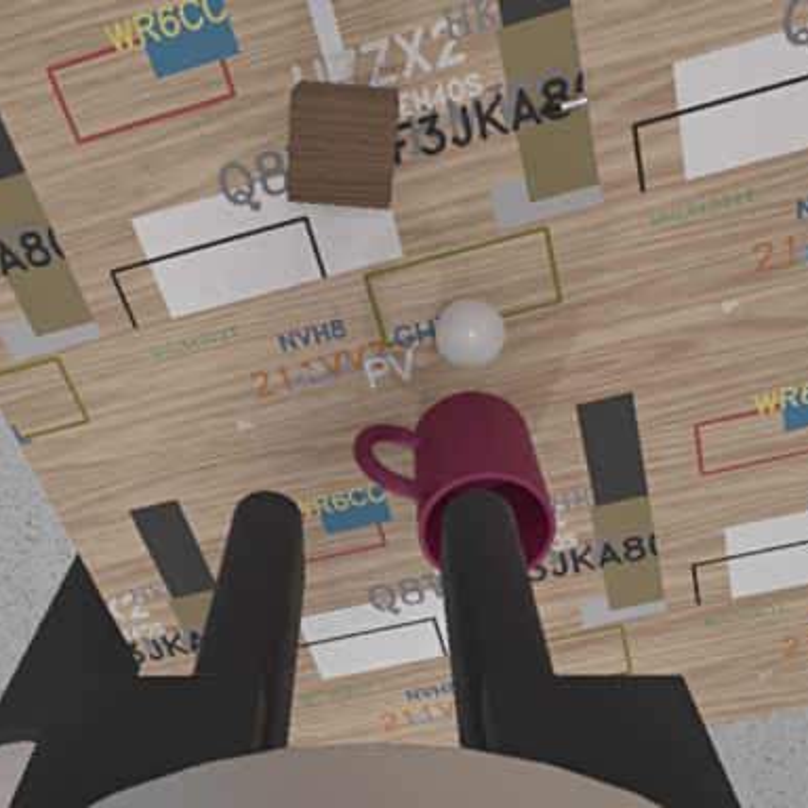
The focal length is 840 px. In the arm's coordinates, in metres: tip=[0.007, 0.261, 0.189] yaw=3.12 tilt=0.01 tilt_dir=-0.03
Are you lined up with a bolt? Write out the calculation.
Bolt: pixel (564, 106)
Going straight down, the gripper lands at: (380, 176)
Error right in the image ≈ 0.086 m
Error up in the image ≈ 0.024 m
Image right, in the arm's axes = (cos(yaw), sin(yaw)) = (cos(3.12), sin(3.12)) = (-1.000, 0.022)
Image up, in the arm's axes = (-sin(yaw), cos(yaw)) = (-0.022, -1.000)
Move = error right × image right + error up × image up = 0.086 × (-1.000, 0.022) + 0.024 × (-0.022, -1.000) = (-0.087, -0.022) m
Goal = tip + move = (0.007, 0.261) + (-0.087, -0.022) = (-0.080, 0.239) m
Length of the move = √((-0.087)² + (-0.022)²) = 0.090 m
Lined up (within 0.02 m)? 0.090 ≥ 0.02, so no
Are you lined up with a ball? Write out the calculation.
Ball: pixel (470, 333)
Going straight down, the gripper lands at: (380, 176)
Error right in the image ≈ 0.044 m
Error up in the image ≈ -0.078 m
Image right, in the arm's axes = (cos(yaw), sin(yaw)) = (cos(3.12), sin(3.12)) = (-1.000, 0.022)
Image up, in the arm's axes = (-sin(yaw), cos(yaw)) = (-0.022, -1.000)
Move = error right × image right + error up × image up = 0.044 × (-1.000, 0.022) + (-0.078) × (-0.022, -1.000) = (-0.042, 0.079) m
Goal = tip + move = (0.007, 0.261) + (-0.042, 0.079) = (-0.035, 0.340) m
Length of the move = √((-0.042)² + 0.079²) = 0.089 m
Lined up (within 0.02 m)? 0.089 ≥ 0.02, so no
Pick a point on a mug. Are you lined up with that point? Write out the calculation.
Mug: pixel (463, 453)
Going straight down, the gripper lands at: (380, 176)
Error right in the image ≈ 0.041 m
Error up in the image ≈ -0.128 m
Image right, in the arm's axes = (cos(yaw), sin(yaw)) = (cos(3.12), sin(3.12)) = (-1.000, 0.022)
Image up, in the arm's axes = (-sin(yaw), cos(yaw)) = (-0.022, -1.000)
Move = error right × image right + error up × image up = 0.041 × (-1.000, 0.022) + (-0.128) × (-0.022, -1.000) = (-0.038, 0.129) m
Goal = tip + move = (0.007, 0.261) + (-0.038, 0.129) = (-0.031, 0.390) m
Length of the move = √((-0.038)² + 0.129²) = 0.134 m
Lined up (within 0.02 m)? 0.134 ≥ 0.02, so no
